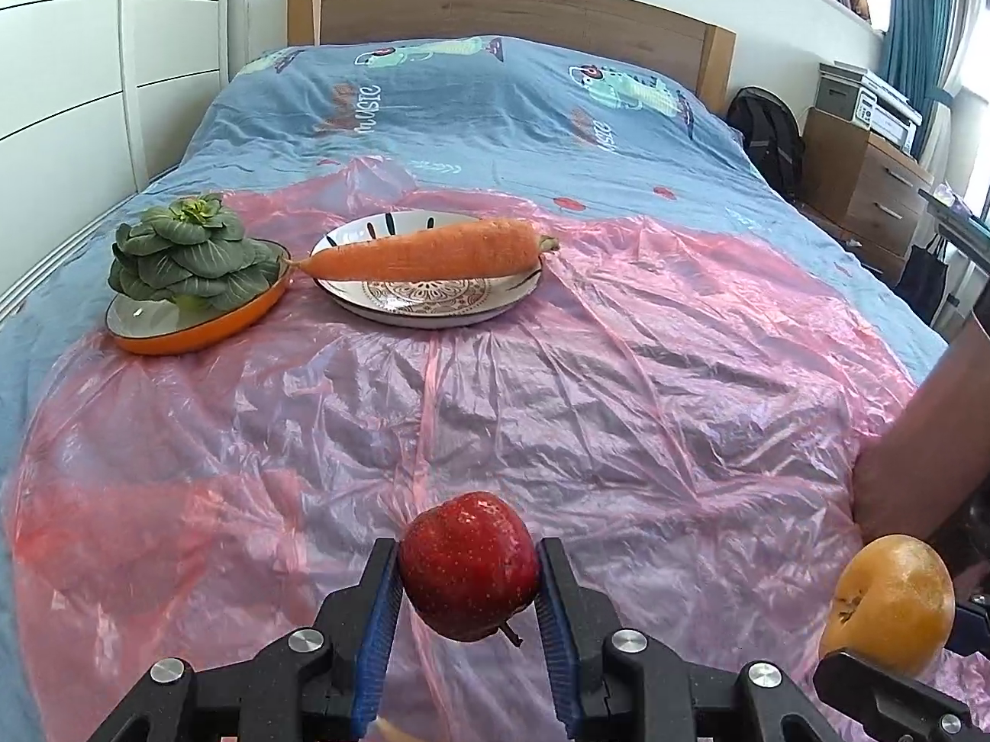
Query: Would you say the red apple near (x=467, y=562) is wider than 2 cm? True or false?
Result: True.
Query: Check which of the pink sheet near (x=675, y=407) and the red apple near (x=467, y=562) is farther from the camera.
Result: pink sheet
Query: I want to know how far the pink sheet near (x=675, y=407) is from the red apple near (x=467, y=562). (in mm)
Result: 215
